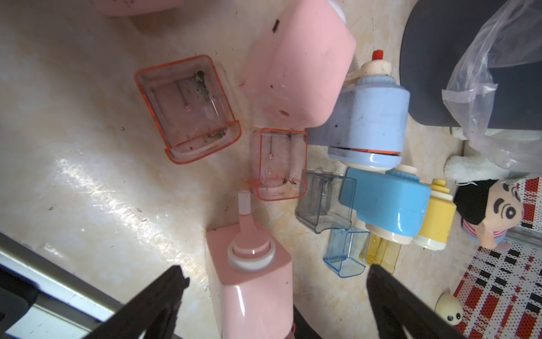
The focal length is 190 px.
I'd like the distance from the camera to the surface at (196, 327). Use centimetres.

19.4

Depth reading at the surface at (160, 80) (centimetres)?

14.7

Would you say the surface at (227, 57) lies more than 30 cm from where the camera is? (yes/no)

No.

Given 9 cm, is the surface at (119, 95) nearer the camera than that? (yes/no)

No.

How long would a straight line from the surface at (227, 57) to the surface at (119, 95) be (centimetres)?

8.7

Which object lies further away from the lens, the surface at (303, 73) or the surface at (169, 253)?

surface at (169, 253)

